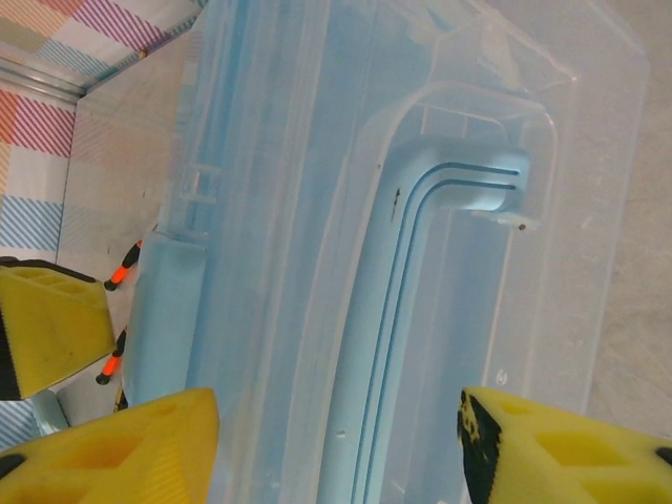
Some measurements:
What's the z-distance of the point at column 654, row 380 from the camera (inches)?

6.6in.

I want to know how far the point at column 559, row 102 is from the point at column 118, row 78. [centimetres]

62.0cm.

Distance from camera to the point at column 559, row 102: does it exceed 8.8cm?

Yes.

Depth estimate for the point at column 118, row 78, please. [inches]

23.9in.

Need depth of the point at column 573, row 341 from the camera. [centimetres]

18.8cm.

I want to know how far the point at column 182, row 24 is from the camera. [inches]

19.6in.

